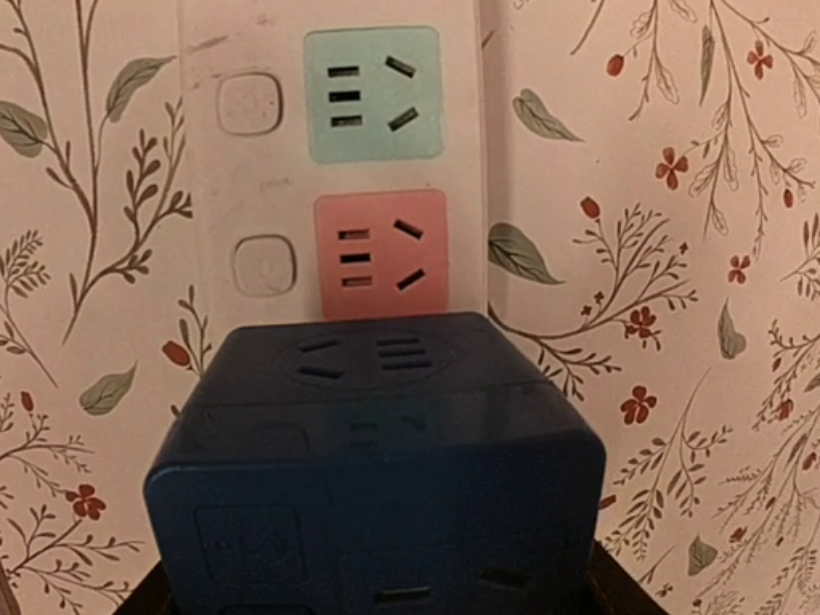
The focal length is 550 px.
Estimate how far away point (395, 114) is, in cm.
13.4
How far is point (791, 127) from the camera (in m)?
0.174
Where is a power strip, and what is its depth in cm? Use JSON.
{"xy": [329, 4], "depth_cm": 12.5}
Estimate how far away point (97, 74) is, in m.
0.152
